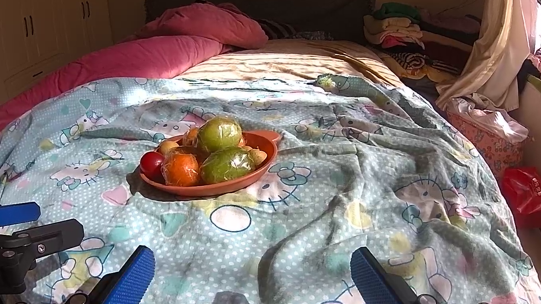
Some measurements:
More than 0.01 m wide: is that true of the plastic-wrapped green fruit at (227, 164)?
Yes.
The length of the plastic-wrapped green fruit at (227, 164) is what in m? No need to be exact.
0.05
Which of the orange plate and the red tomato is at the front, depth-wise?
red tomato
